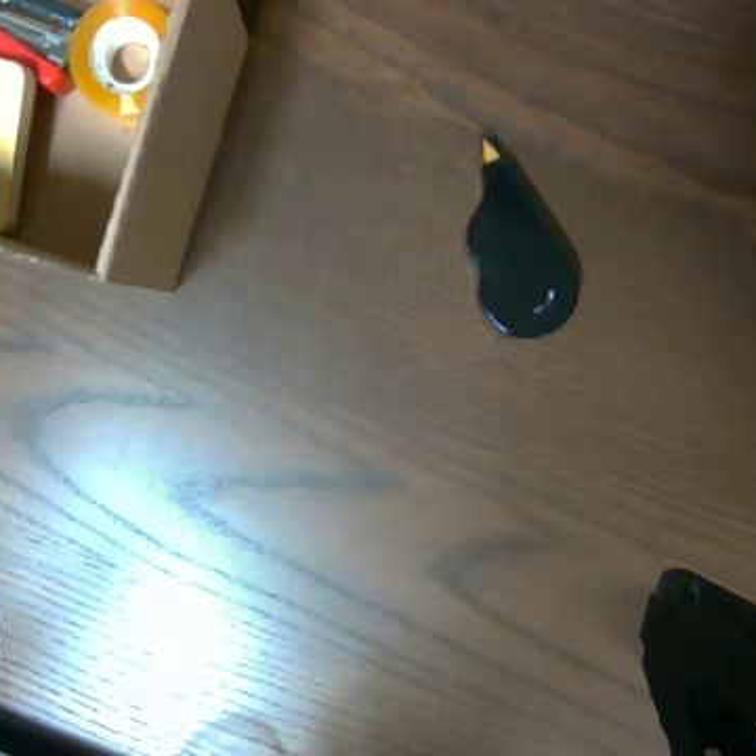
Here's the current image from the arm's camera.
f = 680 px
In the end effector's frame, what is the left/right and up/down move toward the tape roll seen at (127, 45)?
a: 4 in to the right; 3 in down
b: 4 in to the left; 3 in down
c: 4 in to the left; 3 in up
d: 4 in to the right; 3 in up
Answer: c
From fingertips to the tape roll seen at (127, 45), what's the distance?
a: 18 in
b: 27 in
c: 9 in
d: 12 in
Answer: d
